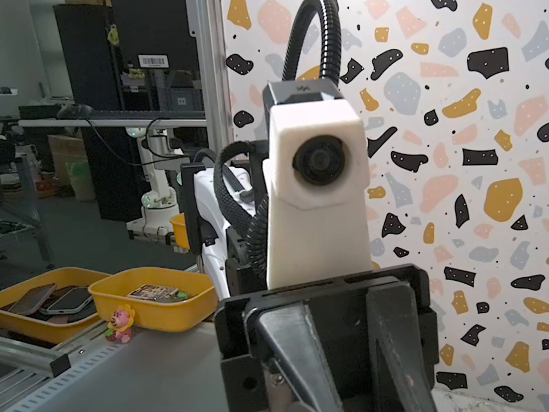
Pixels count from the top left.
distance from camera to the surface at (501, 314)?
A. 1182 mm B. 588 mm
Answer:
B
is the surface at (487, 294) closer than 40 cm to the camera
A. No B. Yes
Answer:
A
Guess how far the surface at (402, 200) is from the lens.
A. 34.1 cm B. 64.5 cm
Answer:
B
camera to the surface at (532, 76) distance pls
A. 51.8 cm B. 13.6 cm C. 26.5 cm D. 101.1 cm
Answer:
A
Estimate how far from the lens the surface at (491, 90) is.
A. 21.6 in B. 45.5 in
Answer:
A
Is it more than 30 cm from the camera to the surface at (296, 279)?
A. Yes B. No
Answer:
B
